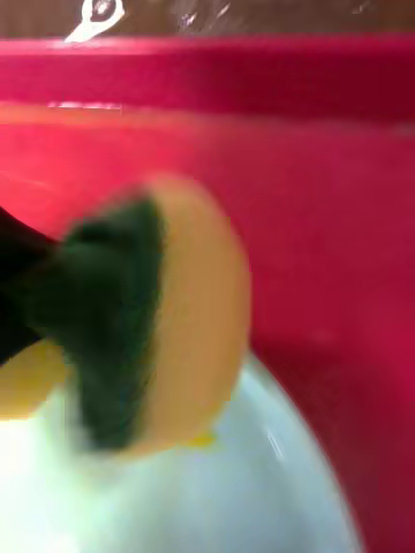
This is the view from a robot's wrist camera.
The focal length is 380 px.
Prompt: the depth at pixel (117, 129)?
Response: 125mm

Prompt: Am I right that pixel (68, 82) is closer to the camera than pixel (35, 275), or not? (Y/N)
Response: N

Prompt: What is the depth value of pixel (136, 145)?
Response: 123mm

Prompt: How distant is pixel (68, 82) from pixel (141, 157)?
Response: 40mm

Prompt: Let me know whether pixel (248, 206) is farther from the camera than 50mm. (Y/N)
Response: Y

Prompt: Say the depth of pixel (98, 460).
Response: 112mm

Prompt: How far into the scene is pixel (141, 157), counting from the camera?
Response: 122mm

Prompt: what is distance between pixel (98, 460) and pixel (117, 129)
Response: 106mm

